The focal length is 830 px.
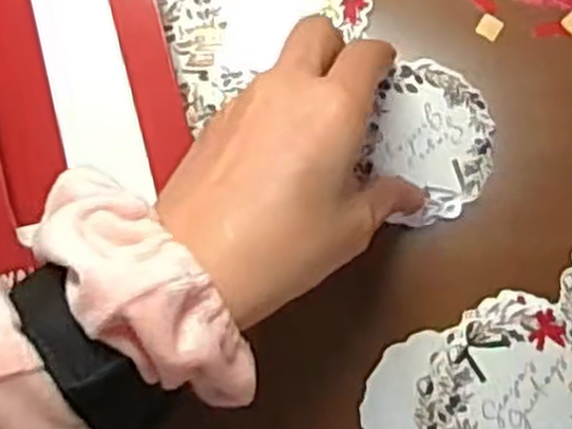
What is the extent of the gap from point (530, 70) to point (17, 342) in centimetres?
24.4

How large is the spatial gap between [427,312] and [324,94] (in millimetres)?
122

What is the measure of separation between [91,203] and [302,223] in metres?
0.064

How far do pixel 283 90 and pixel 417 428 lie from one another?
0.161 m

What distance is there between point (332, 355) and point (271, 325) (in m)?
0.029

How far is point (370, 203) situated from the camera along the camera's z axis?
30.8 cm

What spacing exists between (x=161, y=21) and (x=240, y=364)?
7.13 inches

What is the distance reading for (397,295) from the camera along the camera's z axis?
0.365 metres

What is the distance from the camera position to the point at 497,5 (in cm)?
37.1

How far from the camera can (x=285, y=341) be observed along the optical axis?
0.364 metres

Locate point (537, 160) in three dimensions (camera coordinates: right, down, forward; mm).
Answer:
(113, -24, 361)

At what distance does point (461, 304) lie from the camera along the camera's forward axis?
1.175 ft

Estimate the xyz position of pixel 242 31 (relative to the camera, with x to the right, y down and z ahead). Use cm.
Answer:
(-1.9, -8.4, 38.5)

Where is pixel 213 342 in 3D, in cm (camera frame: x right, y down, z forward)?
(-1.9, 3.5, 23.8)

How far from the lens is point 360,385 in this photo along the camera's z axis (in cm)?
36.3

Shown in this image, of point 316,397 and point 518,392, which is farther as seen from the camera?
point 316,397

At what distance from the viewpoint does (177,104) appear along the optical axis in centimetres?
37.3

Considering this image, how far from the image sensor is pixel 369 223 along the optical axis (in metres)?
0.305

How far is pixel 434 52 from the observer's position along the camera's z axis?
0.375m
